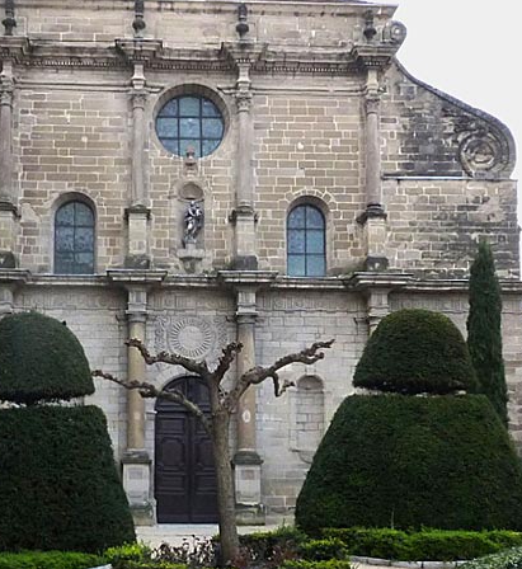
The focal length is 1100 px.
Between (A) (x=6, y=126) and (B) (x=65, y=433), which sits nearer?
(B) (x=65, y=433)

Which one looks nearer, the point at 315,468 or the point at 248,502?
the point at 315,468

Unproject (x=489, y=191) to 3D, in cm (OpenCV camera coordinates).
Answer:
(441, -180, 2149)

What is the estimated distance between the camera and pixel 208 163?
2116cm

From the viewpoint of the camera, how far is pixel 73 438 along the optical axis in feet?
43.1

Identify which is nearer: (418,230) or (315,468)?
(315,468)

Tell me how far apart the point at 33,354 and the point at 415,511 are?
509 cm

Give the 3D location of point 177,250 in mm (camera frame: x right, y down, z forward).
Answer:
(-1588, -638, 20834)

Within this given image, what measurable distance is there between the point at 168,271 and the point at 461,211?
5.76 metres

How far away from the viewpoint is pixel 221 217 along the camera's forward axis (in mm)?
20978

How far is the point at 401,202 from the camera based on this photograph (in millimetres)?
21312

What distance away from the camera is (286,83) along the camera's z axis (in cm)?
2162

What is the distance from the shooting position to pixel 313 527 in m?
13.6

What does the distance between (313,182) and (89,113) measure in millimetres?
4509

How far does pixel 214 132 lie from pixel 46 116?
10.7ft

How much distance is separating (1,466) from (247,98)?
10430 mm

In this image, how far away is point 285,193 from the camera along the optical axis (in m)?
21.2

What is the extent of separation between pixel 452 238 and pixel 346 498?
8.79m

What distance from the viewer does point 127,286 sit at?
20.0 m

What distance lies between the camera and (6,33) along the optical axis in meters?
20.8

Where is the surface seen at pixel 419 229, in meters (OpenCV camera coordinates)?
(3.04, -1.06, 21.26)
